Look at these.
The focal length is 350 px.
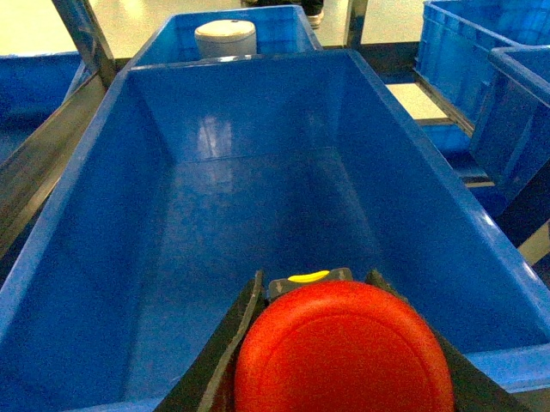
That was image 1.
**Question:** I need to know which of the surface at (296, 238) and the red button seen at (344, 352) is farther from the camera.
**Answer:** surface at (296, 238)

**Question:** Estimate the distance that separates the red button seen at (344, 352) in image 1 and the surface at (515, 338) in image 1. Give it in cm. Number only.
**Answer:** 22.4

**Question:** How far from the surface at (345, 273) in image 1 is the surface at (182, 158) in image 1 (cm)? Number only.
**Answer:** 56.3

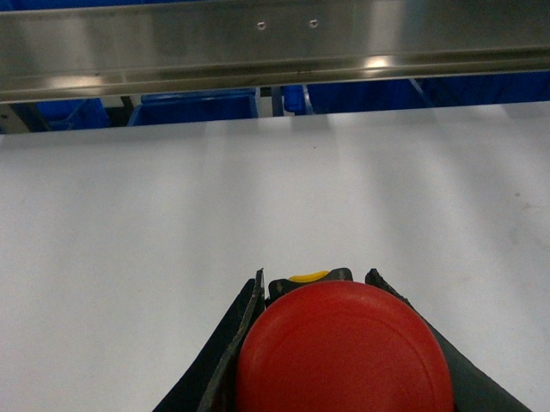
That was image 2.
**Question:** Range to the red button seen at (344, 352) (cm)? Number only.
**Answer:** 6.2

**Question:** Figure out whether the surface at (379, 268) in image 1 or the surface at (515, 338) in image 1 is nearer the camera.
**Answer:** surface at (515, 338) in image 1

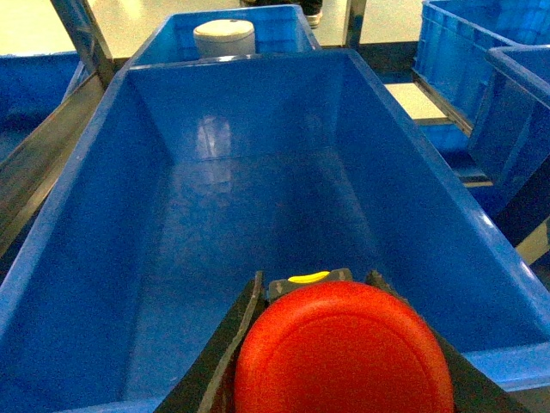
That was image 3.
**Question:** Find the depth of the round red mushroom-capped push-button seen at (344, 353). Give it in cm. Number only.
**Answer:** 6.1

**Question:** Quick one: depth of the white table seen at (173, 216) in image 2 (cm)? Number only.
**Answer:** 41.8

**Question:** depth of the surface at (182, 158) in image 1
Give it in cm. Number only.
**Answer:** 61.5

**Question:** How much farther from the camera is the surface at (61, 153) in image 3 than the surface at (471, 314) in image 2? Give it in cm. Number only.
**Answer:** 36.1

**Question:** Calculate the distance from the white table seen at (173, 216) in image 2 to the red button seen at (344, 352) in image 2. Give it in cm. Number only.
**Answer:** 38.4

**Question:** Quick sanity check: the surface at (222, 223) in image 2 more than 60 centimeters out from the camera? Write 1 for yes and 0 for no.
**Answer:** 0

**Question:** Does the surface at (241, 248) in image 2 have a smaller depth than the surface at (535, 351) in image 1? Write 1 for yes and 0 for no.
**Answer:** 0

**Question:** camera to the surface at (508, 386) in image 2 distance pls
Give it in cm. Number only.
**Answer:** 29.6

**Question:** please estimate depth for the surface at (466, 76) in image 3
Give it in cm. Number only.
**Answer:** 71.6

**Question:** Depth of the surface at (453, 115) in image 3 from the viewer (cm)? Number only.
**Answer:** 77.4

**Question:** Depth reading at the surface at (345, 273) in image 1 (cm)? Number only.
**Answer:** 10.0

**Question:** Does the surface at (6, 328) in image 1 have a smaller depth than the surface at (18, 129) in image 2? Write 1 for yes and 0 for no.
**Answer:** 1

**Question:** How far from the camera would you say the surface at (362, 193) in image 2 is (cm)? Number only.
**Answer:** 43.1

